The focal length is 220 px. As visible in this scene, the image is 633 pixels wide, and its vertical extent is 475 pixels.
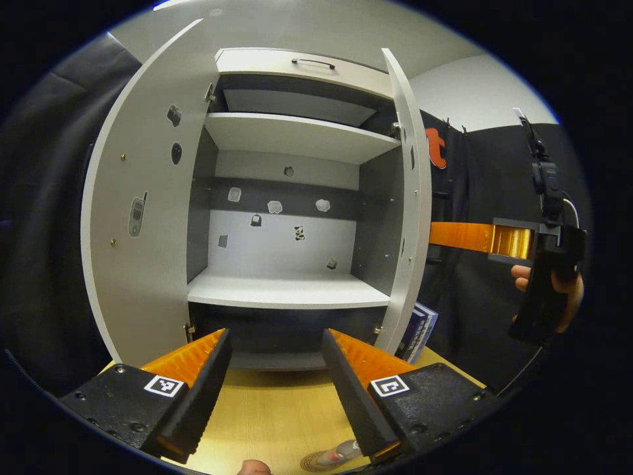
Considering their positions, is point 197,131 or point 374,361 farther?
point 197,131

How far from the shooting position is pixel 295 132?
1.485 feet

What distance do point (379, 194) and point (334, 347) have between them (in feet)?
1.688

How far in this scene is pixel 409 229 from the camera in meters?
0.405

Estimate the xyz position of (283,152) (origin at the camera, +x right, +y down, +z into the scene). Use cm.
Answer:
(-9.1, -30.0, 59.8)

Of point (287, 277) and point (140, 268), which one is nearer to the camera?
point (140, 268)

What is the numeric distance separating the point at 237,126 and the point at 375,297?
21.66 inches

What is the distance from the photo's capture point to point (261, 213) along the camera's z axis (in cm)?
62.4

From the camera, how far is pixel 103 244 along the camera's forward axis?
0.363 ft

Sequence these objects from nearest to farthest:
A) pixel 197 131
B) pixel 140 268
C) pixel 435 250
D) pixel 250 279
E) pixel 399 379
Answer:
1. pixel 399 379
2. pixel 140 268
3. pixel 197 131
4. pixel 250 279
5. pixel 435 250

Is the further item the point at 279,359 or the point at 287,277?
the point at 287,277

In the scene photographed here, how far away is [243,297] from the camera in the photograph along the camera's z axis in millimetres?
380

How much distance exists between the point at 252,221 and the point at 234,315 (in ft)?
1.127

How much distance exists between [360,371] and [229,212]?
61.2cm

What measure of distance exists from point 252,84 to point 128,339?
66.6 centimetres

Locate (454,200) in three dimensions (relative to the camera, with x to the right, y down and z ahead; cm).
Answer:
(65.5, -19.4, 82.1)

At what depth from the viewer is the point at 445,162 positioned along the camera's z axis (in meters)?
0.801

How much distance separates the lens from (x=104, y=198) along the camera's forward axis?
0.106 m

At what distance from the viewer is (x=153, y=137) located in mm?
167

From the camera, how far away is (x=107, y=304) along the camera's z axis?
0.108 metres

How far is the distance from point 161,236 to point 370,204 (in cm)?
54.1

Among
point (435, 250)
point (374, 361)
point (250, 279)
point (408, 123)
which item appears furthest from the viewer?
point (435, 250)

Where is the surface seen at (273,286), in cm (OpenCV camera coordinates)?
(-10.0, 13.3, 48.2)
